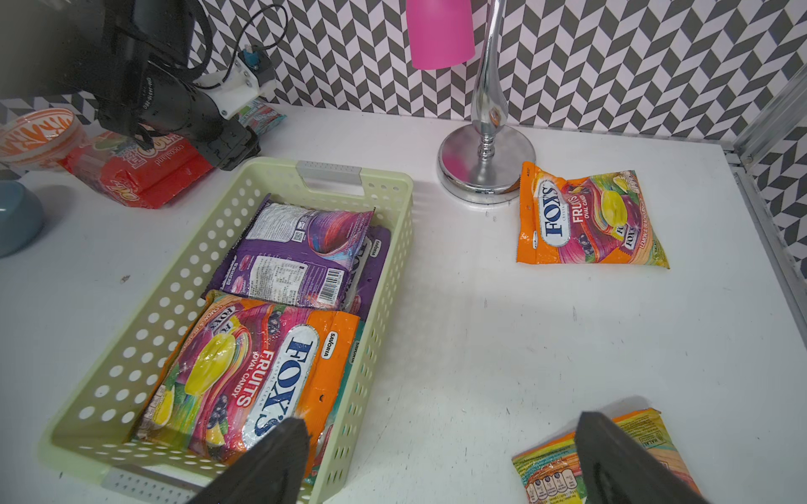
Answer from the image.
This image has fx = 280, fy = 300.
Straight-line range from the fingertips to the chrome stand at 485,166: 38 centimetres.
